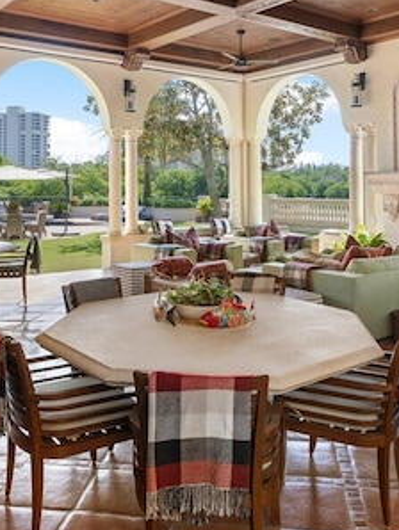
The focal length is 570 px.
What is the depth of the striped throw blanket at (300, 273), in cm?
482.4
